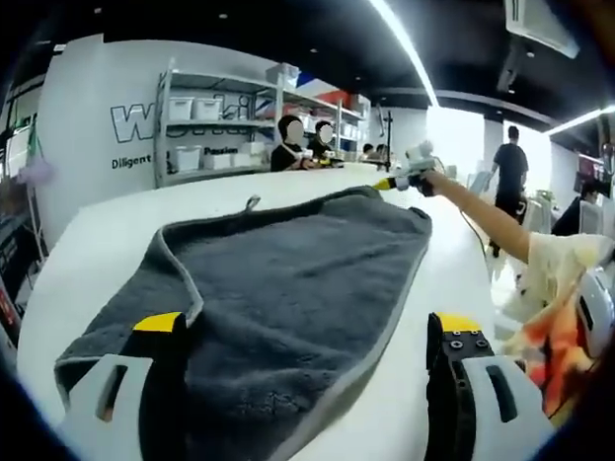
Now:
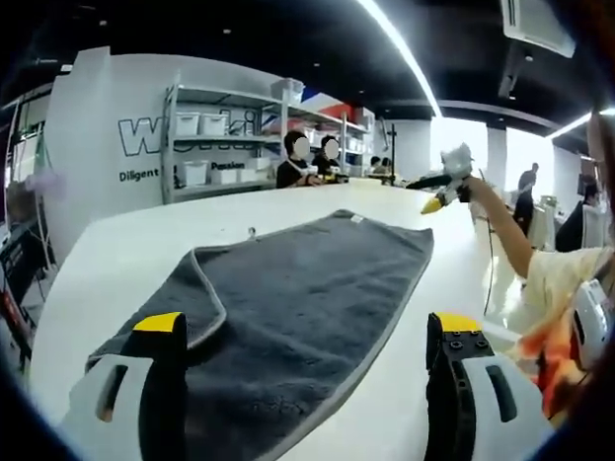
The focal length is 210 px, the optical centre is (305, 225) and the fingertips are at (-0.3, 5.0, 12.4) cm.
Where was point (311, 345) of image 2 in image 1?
[306, 340]
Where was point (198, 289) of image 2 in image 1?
[172, 276]
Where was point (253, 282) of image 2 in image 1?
[236, 267]
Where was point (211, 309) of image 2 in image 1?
[186, 299]
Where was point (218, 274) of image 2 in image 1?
[196, 259]
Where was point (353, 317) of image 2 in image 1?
[354, 305]
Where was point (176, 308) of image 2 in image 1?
[150, 299]
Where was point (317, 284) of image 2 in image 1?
[309, 268]
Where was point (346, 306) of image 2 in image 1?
[345, 292]
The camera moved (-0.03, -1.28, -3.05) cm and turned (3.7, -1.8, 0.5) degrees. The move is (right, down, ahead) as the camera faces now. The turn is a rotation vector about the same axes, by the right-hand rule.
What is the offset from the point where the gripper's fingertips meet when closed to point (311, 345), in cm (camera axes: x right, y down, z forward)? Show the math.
Same point in image 1: (306, 340)
Lens distortion: too large to triangulate
Depth ~ 18.1 cm
Right of the camera ~ 0.6 cm
Down from the camera ~ 11.8 cm
Offset = (right, down, depth) - fingertips = (0.6, 11.8, 18.1) - (-0.3, 5.0, 12.4) = (0.9, 6.8, 5.7) cm
Between the fingers? no
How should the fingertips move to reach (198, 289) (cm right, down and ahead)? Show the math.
Same point in image 1: (172, 276)
Lens distortion: too large to triangulate
Depth ~ 24.6 cm
Right of the camera ~ -14.3 cm
Down from the camera ~ 8.6 cm
Offset = (right, down, depth) - fingertips = (-14.3, 8.6, 24.6) - (-0.3, 5.0, 12.4) = (-14.0, 3.6, 12.2) cm
Between the fingers? no
